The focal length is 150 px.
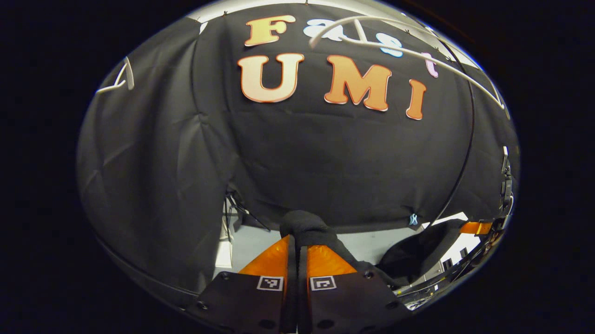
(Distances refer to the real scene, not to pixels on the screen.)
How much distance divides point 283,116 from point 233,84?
1.091 feet

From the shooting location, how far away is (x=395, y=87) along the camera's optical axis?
21.23 inches

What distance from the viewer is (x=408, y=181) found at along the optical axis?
2.586ft

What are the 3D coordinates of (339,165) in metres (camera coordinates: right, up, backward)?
(0.242, 0.025, -0.822)

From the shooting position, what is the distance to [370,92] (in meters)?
0.585

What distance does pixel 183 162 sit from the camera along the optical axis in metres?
0.555

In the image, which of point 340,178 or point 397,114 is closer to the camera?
point 397,114

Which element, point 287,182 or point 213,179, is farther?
point 287,182

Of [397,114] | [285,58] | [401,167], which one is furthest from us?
[401,167]

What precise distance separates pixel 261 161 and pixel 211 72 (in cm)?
65.5

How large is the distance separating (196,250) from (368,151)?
1.163 meters

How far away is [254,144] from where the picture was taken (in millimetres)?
775

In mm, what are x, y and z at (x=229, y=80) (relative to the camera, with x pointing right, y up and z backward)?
(-345, 511, -572)

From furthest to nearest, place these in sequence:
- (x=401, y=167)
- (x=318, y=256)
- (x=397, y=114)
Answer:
(x=401, y=167)
(x=397, y=114)
(x=318, y=256)

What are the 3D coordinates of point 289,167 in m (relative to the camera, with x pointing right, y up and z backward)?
(-0.041, 0.013, -0.843)

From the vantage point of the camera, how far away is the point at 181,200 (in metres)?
0.534

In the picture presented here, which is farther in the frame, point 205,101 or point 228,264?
point 228,264

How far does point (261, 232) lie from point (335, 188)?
28.47 inches

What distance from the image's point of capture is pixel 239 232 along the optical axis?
3.464 ft

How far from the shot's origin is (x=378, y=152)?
2.463ft

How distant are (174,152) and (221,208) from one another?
502mm

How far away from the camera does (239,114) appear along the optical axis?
67.8 cm

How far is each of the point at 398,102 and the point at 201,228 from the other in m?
1.327
